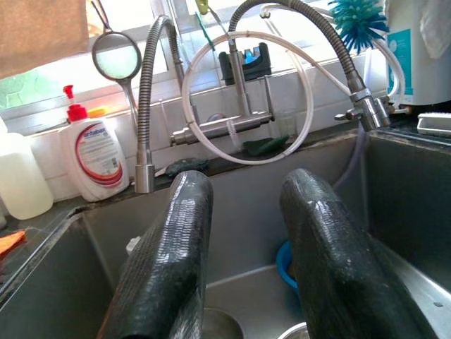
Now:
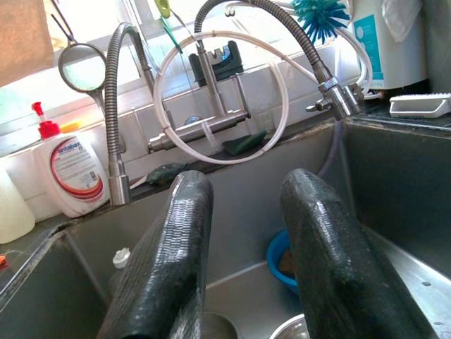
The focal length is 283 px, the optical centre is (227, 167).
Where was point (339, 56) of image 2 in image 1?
[368, 67]
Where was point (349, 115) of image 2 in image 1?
[377, 127]
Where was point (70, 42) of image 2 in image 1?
[105, 29]
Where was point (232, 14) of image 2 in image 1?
[267, 16]
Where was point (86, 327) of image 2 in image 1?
[95, 310]
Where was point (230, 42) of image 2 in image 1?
[261, 43]
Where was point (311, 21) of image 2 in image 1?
[349, 30]
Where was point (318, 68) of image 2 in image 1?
[352, 78]
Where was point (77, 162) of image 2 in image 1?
[101, 148]
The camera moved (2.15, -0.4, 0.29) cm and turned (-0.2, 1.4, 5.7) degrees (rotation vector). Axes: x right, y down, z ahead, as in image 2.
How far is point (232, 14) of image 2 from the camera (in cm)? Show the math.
In image 1: (267, 16)
Lens distortion: small
With the camera's turn undone = (267, 16) rotated by (0.2, -1.4, -5.7) degrees = (245, 12)
Shift in x = 245 - 232 = 13 px
Pixels from centre = 245 - 227 = 18 px
Depth = (focal length * move right - pixels from centre * move ahead) / shift = (283 * 2.15 - 18 * 0.29) / 13 = (608.45 - 5.22) / 13 = 603.23 / 13 = 46.4 cm
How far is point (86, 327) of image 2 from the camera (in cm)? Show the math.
In image 1: (95, 310)
Lens distortion: small
With the camera's turn undone = (95, 310) rotated by (0.2, -1.4, -5.7) degrees = (102, 323)
Shift in x = 102 - 86 = 16 px
Pixels from centre = 102 - 227 = -125 px
Depth = (focal length * move right - pixels from centre * move ahead) / shift = (283 * 2.15 - (-125) * 0.29) / 16 = (608.45 - (-36.25)) / 16 = 644.7 / 16 = 40.3 cm
